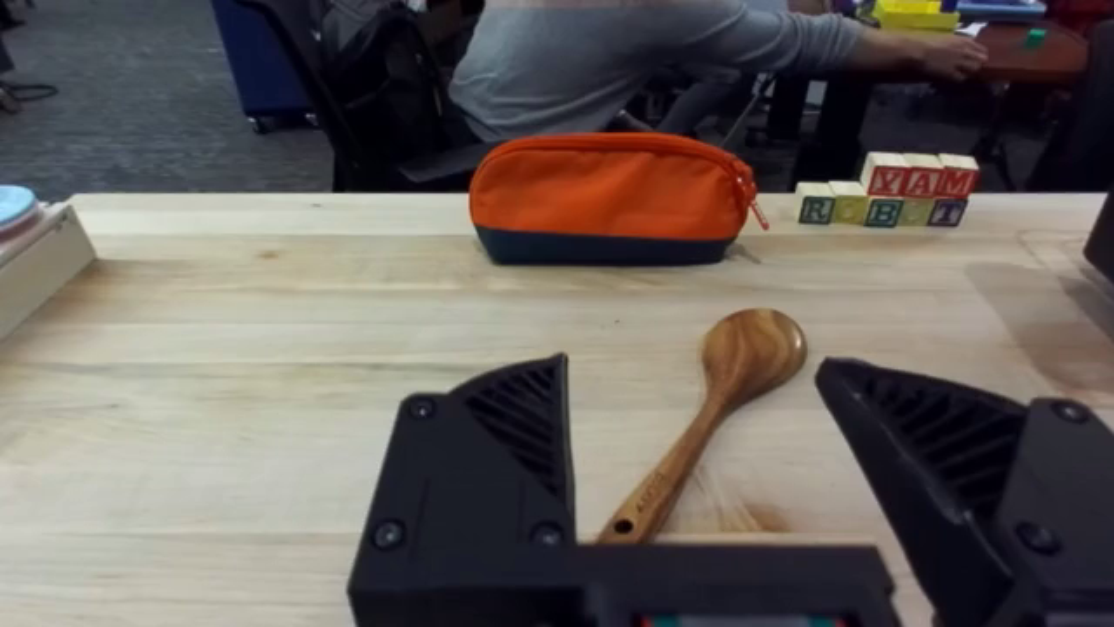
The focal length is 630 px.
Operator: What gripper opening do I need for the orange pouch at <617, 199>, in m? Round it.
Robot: Approx. 0.11 metres.
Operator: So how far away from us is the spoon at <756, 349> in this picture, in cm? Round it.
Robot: Approx. 43 centimetres.
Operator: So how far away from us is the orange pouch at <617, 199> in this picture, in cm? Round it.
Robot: Approx. 52 centimetres.
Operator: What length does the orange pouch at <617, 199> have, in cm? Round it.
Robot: Approx. 24 centimetres.
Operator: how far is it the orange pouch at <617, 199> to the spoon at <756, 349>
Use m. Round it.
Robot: Approx. 0.17 metres.
